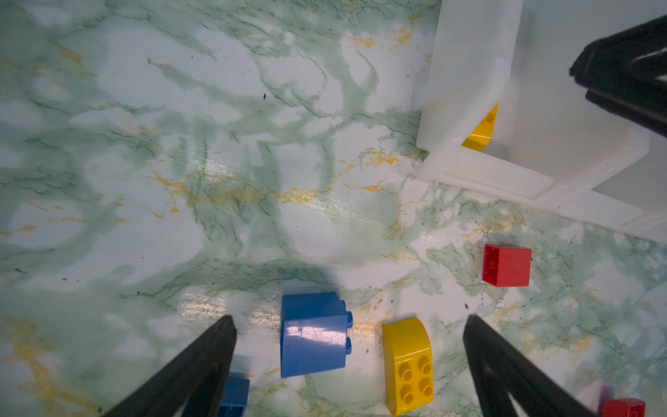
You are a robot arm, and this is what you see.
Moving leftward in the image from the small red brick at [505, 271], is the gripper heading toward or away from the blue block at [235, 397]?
Toward
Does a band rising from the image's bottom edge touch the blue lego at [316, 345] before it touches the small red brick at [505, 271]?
Yes
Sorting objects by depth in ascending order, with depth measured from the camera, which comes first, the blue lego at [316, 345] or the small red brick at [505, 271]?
The blue lego
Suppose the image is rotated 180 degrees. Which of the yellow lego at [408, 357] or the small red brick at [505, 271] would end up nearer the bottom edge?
The small red brick
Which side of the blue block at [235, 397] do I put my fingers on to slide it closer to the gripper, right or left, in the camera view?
Left
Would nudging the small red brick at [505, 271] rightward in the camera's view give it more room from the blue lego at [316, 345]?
Yes
